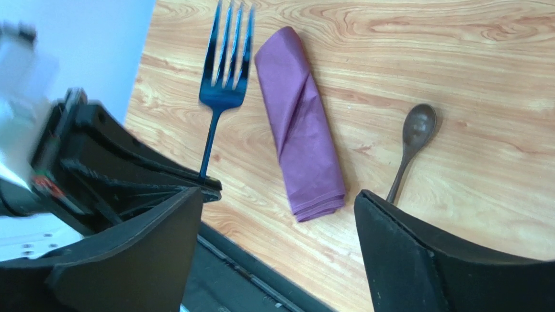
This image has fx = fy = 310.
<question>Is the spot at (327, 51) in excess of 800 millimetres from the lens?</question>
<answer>No.</answer>
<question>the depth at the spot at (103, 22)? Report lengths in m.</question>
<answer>0.688 metres.</answer>
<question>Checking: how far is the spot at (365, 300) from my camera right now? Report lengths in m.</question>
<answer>0.367 metres.</answer>
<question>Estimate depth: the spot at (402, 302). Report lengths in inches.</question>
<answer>3.6 inches.</answer>
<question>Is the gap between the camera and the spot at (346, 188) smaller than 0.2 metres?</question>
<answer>No.</answer>
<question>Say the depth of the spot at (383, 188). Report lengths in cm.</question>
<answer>36.9 centimetres.</answer>
